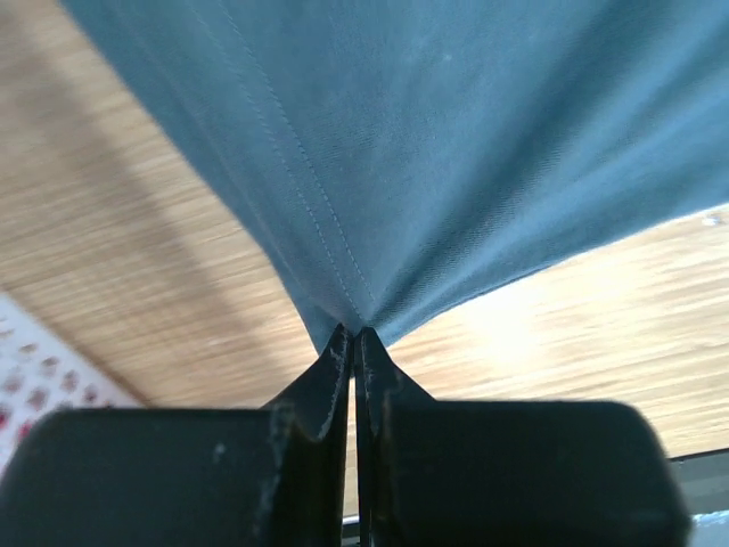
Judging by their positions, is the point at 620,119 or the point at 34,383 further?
the point at 34,383

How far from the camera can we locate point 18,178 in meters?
0.132

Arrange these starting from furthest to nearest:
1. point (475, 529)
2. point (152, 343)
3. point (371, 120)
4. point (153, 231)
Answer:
point (152, 343) → point (153, 231) → point (371, 120) → point (475, 529)

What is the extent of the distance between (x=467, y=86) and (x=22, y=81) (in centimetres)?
11.6

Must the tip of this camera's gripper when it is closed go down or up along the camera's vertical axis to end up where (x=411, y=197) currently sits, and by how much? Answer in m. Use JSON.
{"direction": "up", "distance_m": 0.043}

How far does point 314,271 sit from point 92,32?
90 mm

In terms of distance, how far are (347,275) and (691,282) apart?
140mm

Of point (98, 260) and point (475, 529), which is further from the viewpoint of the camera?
point (98, 260)

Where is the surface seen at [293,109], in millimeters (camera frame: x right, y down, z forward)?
(-20, -46, 123)

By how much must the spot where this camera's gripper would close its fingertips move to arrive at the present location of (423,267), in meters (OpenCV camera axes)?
(0.023, -0.021, 0.006)

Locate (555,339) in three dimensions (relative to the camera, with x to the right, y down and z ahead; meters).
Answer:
(0.085, 0.028, 0.199)

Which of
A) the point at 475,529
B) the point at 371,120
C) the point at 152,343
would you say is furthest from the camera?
the point at 152,343

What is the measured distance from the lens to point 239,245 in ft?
0.506

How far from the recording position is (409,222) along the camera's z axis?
14.6cm

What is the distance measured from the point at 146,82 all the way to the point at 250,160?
3.3 cm

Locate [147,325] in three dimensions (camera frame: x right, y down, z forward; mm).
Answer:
(-88, 20, 179)

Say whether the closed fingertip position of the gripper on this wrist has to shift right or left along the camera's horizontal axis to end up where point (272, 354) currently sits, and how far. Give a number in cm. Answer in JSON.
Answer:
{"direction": "left", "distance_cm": 3.7}

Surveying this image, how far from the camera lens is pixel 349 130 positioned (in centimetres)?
12.8

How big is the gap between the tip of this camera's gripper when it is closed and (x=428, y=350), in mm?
62

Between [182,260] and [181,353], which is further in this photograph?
[181,353]

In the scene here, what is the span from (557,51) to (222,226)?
0.111 metres

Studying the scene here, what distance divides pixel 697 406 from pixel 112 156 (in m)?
0.307

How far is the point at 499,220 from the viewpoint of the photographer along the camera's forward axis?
145mm

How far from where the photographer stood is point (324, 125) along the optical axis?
0.417 ft

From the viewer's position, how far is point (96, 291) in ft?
0.542

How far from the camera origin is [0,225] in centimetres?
14.3

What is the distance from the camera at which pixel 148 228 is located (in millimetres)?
147
